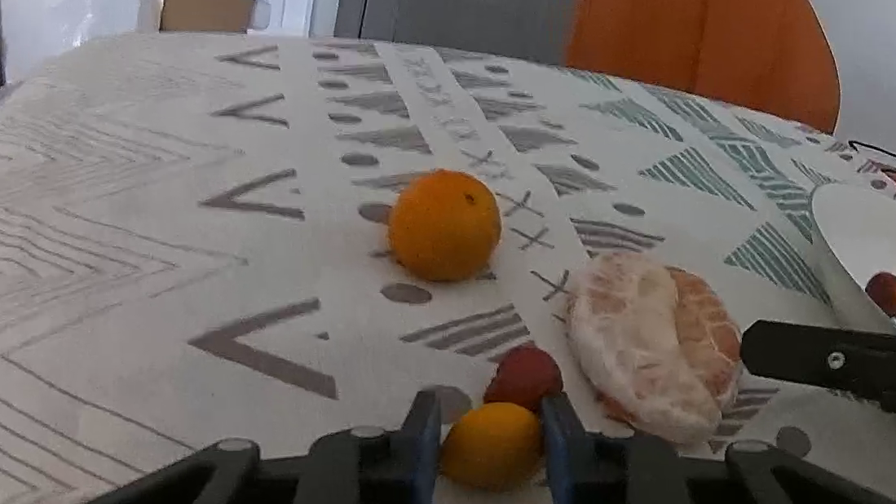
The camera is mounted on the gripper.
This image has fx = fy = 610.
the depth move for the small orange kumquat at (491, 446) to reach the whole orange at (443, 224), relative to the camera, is farther
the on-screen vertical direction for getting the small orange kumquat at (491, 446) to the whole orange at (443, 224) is up
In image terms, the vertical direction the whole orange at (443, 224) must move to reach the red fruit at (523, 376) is down.
